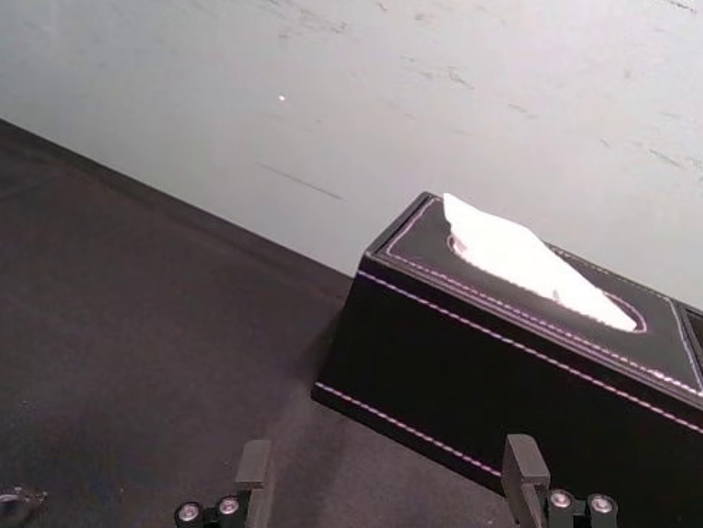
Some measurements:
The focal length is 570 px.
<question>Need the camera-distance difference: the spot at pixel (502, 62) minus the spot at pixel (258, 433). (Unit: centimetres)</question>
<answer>31.8 cm.</answer>
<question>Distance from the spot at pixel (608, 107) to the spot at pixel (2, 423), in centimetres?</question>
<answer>57.8 cm.</answer>
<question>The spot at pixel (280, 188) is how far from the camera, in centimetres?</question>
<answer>73.3 cm.</answer>
